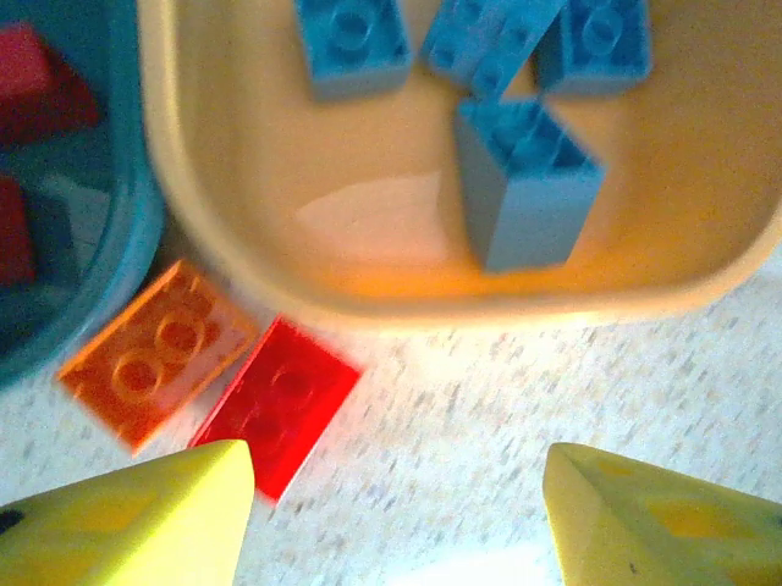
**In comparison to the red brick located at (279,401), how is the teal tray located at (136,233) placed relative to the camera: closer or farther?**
closer

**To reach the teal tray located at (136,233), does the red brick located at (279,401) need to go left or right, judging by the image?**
left

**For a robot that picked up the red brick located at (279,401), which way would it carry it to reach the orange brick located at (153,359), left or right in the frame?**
left

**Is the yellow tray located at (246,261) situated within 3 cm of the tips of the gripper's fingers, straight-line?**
no

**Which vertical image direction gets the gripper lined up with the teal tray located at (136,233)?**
up

